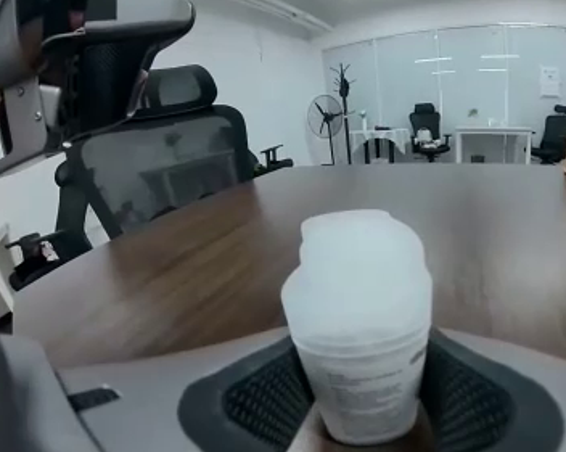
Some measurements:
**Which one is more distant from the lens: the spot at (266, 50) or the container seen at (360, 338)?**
spot at (266, 50)

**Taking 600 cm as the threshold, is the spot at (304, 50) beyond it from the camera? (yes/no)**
No

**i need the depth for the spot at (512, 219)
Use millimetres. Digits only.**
202

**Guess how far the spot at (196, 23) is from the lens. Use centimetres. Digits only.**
261

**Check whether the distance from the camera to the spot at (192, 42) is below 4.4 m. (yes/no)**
Yes

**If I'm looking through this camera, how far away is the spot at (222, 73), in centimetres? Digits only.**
302

